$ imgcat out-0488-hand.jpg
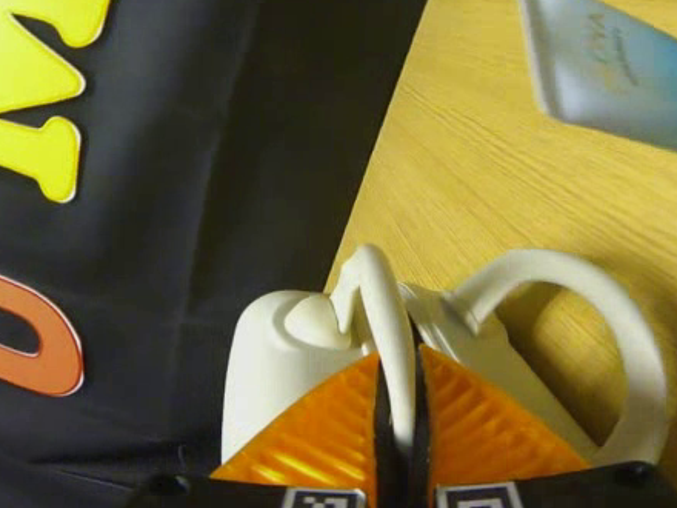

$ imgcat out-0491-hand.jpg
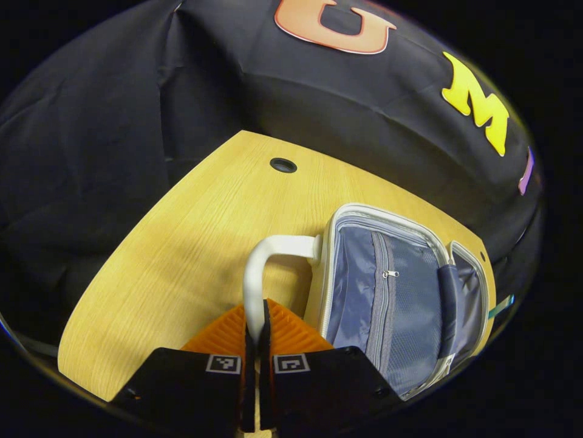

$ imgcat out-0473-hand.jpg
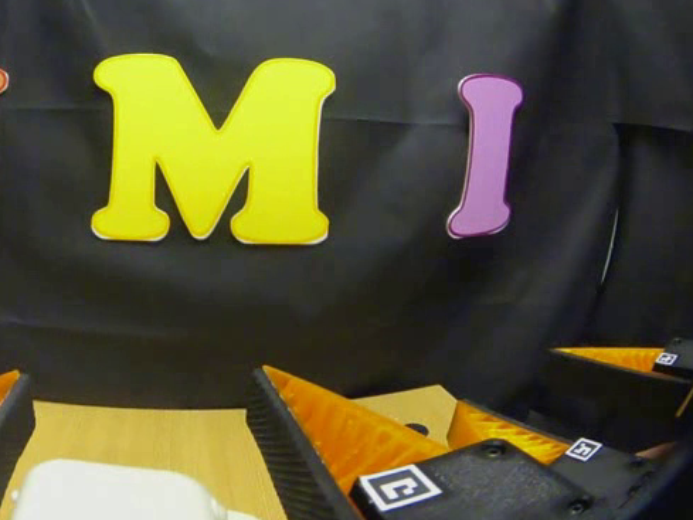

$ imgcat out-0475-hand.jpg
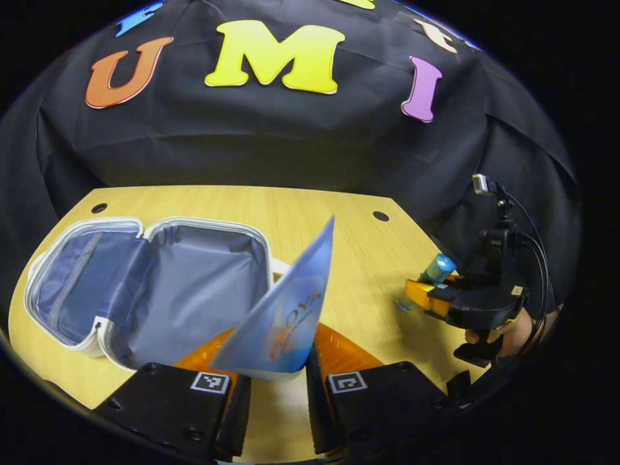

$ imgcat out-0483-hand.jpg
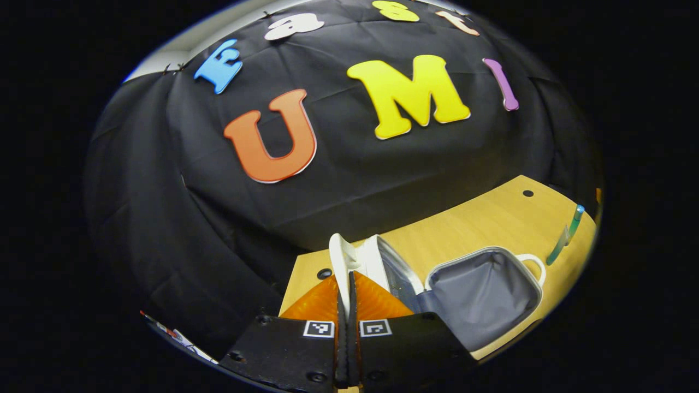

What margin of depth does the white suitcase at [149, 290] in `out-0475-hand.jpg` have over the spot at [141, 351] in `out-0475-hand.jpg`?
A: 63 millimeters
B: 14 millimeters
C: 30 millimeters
A
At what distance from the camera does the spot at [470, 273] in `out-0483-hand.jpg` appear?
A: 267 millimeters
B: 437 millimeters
A
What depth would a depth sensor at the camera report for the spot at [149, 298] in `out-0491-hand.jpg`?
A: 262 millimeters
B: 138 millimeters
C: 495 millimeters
B
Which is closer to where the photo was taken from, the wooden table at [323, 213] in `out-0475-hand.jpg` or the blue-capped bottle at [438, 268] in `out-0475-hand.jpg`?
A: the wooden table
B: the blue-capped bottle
B
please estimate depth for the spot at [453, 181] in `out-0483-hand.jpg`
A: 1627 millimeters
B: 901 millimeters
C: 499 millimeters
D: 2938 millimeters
C
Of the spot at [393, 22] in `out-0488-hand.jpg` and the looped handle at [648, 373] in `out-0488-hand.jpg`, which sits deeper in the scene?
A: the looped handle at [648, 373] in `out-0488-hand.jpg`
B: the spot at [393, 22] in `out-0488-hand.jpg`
B
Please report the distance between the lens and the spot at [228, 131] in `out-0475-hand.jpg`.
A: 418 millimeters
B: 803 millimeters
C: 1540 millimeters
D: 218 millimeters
A
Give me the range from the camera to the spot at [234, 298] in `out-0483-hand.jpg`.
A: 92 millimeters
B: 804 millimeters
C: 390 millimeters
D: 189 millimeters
C
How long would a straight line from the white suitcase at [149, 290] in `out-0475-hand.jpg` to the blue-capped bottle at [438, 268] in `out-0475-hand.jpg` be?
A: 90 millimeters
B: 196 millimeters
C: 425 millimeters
C
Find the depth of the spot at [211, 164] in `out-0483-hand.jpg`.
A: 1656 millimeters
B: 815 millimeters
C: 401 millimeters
C
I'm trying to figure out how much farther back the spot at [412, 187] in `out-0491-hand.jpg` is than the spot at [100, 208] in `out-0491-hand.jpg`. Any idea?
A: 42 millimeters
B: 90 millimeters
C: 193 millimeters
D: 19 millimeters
C
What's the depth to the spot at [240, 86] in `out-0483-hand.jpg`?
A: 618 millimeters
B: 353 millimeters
B
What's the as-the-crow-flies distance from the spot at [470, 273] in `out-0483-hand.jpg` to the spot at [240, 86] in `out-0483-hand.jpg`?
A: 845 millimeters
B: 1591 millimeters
A
